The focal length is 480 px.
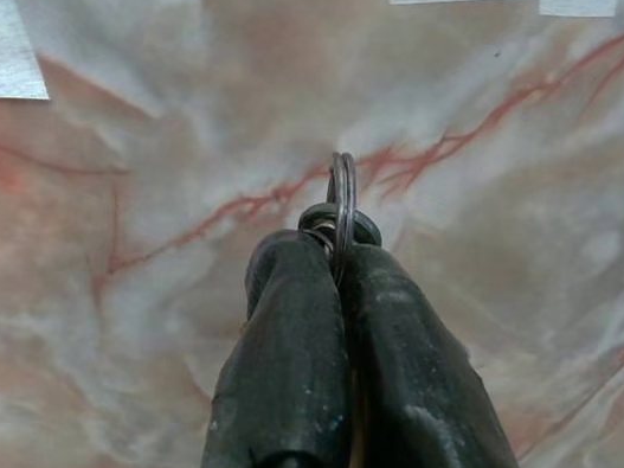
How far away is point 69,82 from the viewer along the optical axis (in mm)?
152

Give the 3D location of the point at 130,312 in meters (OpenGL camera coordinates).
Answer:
(-0.079, -0.034, -0.201)

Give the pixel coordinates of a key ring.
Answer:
(343, 206)

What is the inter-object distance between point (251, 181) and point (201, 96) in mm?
37

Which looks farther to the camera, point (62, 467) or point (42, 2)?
point (62, 467)

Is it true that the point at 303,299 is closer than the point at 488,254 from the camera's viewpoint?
Yes

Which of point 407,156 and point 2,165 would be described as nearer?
point 2,165

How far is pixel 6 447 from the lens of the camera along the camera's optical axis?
8.69 inches

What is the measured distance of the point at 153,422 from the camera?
236 mm

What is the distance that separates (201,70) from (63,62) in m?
0.044

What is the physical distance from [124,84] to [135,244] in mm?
62

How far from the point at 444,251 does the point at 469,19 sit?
0.101m

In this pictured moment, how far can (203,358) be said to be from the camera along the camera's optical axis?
0.732 feet

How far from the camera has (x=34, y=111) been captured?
15.4cm

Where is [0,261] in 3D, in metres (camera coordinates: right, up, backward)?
(-0.119, -0.010, -0.175)

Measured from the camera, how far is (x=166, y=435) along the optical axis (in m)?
0.243

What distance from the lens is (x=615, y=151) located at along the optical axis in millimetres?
228

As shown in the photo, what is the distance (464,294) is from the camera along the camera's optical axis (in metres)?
0.246
